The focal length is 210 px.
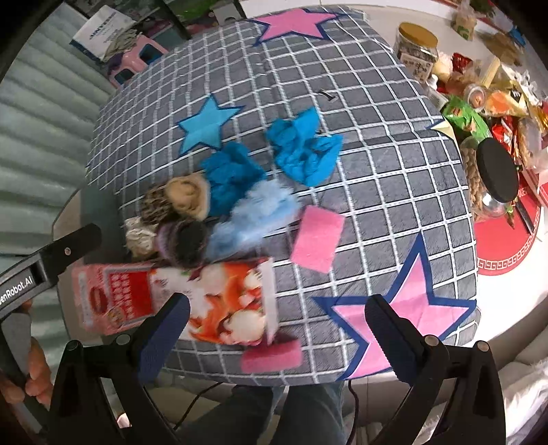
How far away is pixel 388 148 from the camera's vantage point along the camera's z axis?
0.768 feet

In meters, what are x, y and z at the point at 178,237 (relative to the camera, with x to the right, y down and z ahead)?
(-0.097, 0.004, 0.196)

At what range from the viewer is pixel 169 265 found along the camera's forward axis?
9.74 inches

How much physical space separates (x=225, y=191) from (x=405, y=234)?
228mm

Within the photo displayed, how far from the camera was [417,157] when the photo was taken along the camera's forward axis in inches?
8.86

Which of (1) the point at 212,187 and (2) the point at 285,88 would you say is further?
(2) the point at 285,88

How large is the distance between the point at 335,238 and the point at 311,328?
0.115 m

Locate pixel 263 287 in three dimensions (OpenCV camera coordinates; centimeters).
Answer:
(-1.3, 5.3, 20.7)

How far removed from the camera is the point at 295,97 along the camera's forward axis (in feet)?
0.890

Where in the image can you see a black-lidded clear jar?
[497, 175]

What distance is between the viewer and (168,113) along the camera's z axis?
327mm

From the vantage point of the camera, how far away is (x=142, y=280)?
0.725 feet

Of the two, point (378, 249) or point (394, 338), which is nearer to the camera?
point (394, 338)

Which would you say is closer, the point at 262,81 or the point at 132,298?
the point at 132,298

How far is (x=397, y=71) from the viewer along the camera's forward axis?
0.751ft

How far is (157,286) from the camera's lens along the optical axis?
0.226 metres

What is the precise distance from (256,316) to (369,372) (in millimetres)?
174

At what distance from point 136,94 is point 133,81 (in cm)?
8.3
